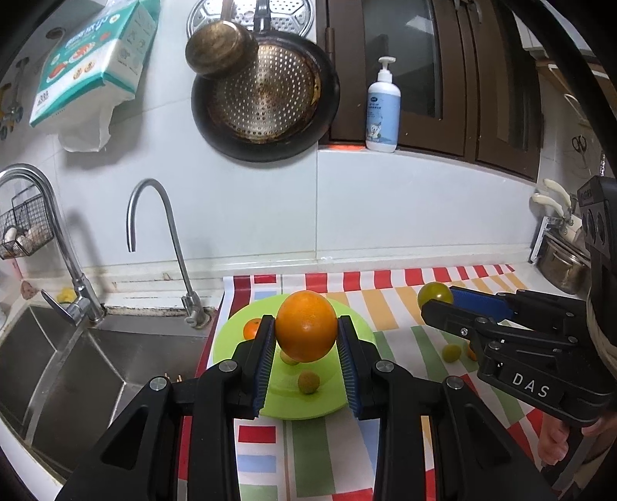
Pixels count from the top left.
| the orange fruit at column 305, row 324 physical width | 0.031m |
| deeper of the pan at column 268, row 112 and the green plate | the pan |
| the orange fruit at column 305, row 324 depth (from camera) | 0.110m |
